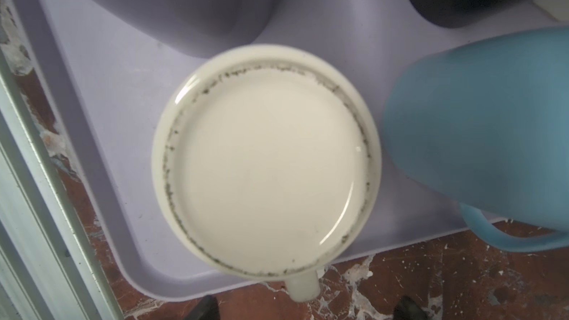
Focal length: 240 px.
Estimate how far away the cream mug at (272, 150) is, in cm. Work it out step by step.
Real size ≈ 7.7 cm
Endpoints: (210, 265), (322, 60)
Size in pixels = √((322 − 210)² + (265 − 60)²) = 234 px
Depth = focal length × real size ÷ size in pixels = 240 × 7.7 ÷ 234 = 7.9 cm
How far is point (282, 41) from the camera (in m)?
0.148
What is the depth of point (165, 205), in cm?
8.1
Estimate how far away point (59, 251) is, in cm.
16.5
